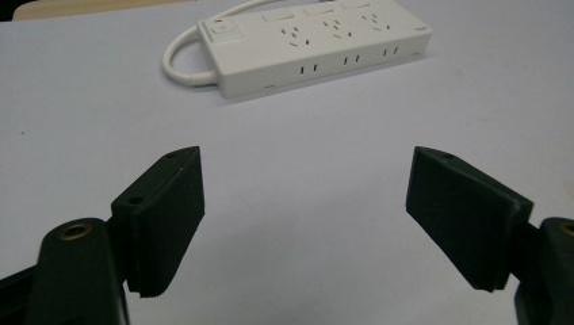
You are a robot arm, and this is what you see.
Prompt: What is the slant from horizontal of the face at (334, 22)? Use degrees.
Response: 1

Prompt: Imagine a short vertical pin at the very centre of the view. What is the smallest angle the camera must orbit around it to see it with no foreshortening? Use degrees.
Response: 53

